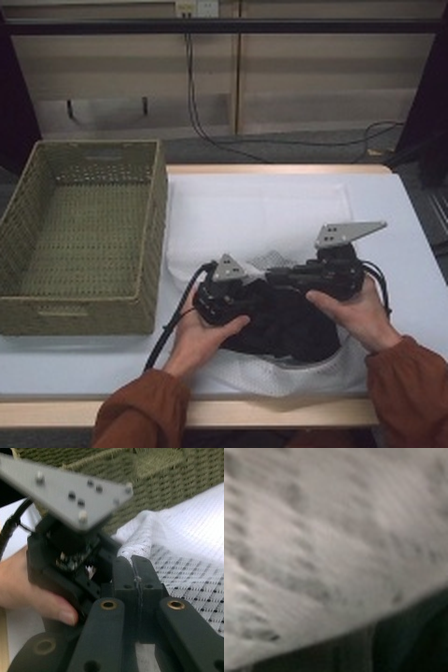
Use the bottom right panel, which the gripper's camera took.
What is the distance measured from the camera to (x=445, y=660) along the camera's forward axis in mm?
80

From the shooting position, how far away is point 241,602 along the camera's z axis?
7.9cm

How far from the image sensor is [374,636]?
0.279 feet

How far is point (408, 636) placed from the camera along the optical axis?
84 millimetres
